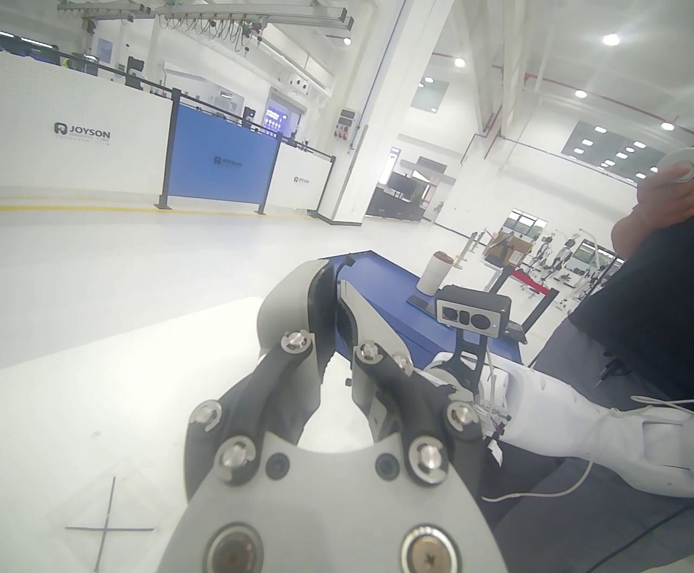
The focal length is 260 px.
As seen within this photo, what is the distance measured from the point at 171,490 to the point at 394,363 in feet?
1.327

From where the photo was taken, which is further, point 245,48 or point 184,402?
point 245,48

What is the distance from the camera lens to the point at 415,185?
6.183 meters

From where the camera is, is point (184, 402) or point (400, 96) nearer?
point (184, 402)

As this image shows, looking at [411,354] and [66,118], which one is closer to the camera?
[411,354]

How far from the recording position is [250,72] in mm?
4583

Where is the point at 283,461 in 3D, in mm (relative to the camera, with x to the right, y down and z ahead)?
(-13, 42, 61)

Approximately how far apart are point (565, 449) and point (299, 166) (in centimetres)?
428.1

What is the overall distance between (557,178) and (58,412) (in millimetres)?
7781

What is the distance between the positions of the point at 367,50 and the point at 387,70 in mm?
471

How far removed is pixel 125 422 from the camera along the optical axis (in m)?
0.362

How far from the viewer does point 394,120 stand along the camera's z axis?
425.2 cm

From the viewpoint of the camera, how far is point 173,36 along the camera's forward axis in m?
3.800

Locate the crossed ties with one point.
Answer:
(105, 528)

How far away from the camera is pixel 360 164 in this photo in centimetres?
432.3

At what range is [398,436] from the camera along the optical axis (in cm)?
6.7

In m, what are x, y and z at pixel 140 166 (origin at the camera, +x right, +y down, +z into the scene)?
(-1.899, -1.154, 2.405)

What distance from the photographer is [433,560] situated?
0.144ft
